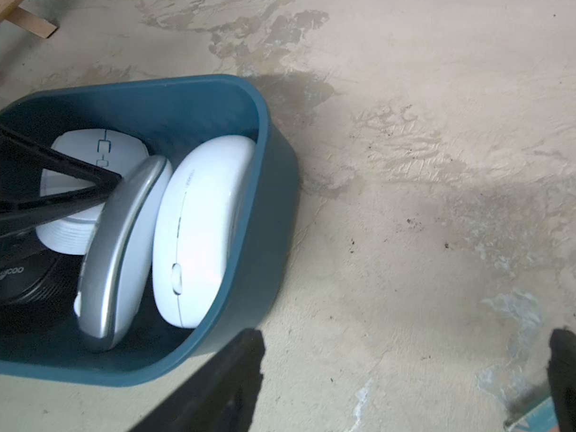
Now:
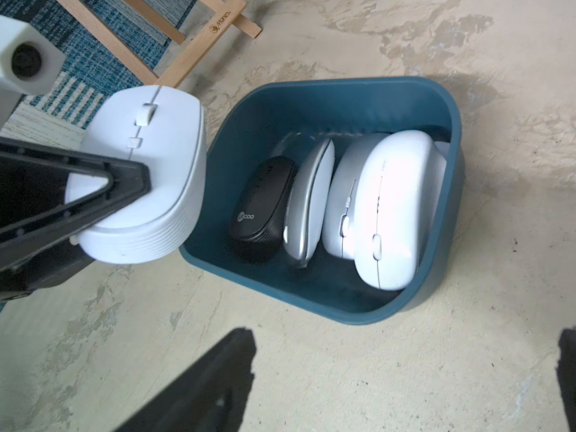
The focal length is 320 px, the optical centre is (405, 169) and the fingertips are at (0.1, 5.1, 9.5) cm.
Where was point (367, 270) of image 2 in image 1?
[168, 308]
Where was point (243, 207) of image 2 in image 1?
[9, 259]
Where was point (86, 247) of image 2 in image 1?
out of view
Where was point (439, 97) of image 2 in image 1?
[248, 95]
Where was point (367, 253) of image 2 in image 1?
[166, 288]
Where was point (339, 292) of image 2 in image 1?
[151, 342]
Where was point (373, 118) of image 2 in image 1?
[191, 125]
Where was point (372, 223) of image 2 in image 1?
[172, 250]
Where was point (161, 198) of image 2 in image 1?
out of view
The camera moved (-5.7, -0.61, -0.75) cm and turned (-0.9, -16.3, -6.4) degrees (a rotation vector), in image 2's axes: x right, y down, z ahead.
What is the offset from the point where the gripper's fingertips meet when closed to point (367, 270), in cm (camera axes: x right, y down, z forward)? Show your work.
Same point in image 1: (168, 308)
Lens distortion: small
Corrected for the turn = (168, 308) rotated by (0.9, 16.3, 6.4) degrees = (277, 264)
Shift in x = 277 - 367 = -90 px
Pixels from centre = 277 - 405 = -128 px
Depth = (focal length * move right - pixels from centre * move ahead) / shift = (320 * (-5.7) - (-128) * (-0.75)) / (-90) = (-1824 - 96) / (-90) = -1920 / (-90) = 21.3 cm
Right of the camera ~ -2.5 cm
Down from the camera ~ 6.3 cm
From the fingertips = (right, down, depth) - fingertips = (-2.5, 6.3, 21.3) - (0.1, 5.1, 9.5) = (-2.6, 1.2, 11.8) cm
Between the fingers? no
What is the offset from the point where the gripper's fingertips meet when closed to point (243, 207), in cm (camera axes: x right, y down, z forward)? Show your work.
Same point in image 1: (9, 259)
Lens distortion: small
Corrected for the turn = (9, 259) rotated by (0.9, 16.3, 6.4) degrees = (179, 203)
Shift in x = 179 - 243 = -64 px
Pixels from centre = 179 - 405 = -226 px
Depth = (focal length * move right - pixels from centre * move ahead) / shift = (320 * (-5.7) - (-226) * (-0.75)) / (-64) = (-1824 - 169.5) / (-64) = -1993.5 / (-64) = 31.1 cm
Right of the camera ~ -15.7 cm
Down from the camera ~ 3.4 cm
From the fingertips = (right, down, depth) - fingertips = (-15.7, 3.4, 31.1) - (0.1, 5.1, 9.5) = (-15.8, -1.7, 21.6) cm
Between the fingers? no
